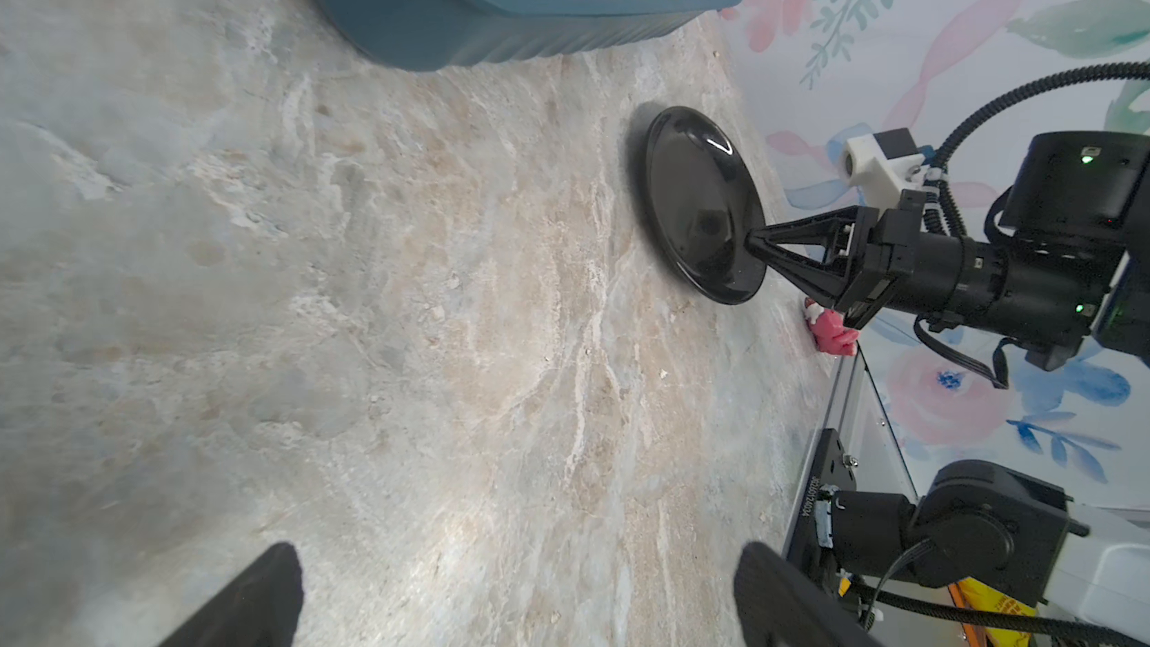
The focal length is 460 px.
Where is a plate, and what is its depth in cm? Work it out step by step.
Location: (696, 204)
Endpoints: (669, 107), (734, 304)
Apparent size = √((734 − 669)² + (304 − 107)²) = 207 px
Physical size ≈ 15.7 cm
Depth = focal length × physical size ÷ apparent size = 460 × 15.7 ÷ 207 = 34.9 cm
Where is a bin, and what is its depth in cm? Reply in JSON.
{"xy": [446, 18], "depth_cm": 16.6}
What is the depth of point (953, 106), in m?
0.480
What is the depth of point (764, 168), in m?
0.522
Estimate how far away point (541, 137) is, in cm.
27.3
